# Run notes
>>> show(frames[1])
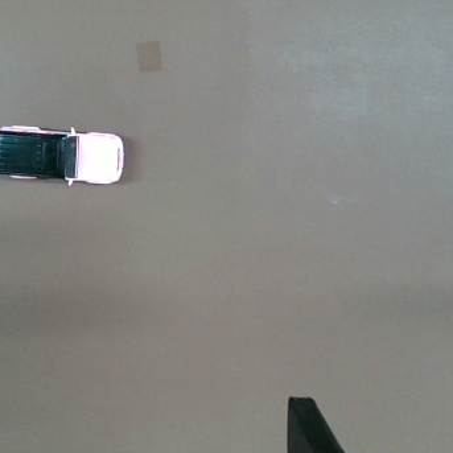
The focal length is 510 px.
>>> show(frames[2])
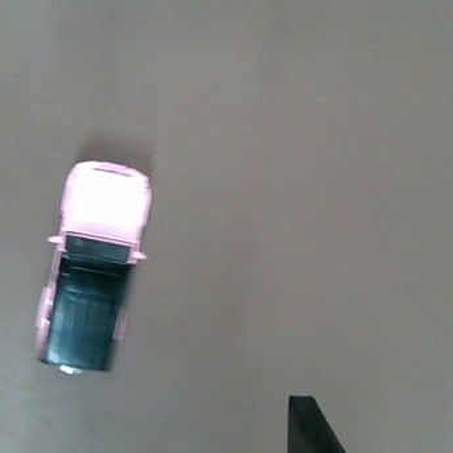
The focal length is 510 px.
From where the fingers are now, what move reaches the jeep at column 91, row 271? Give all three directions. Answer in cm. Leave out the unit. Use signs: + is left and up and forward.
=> [3.7, 1.7, 14.0]
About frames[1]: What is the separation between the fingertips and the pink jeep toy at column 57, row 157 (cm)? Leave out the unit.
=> 37.0
